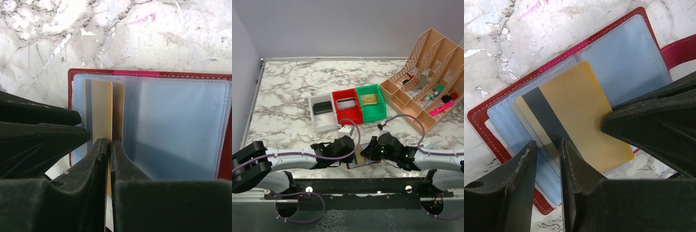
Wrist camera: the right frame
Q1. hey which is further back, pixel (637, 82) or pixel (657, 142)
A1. pixel (637, 82)

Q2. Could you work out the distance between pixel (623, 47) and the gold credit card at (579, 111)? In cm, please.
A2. 6.3

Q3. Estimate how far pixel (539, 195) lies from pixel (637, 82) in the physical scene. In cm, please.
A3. 11.7

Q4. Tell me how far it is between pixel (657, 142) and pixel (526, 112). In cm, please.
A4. 8.6

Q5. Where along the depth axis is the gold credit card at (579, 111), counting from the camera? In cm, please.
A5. 14.6

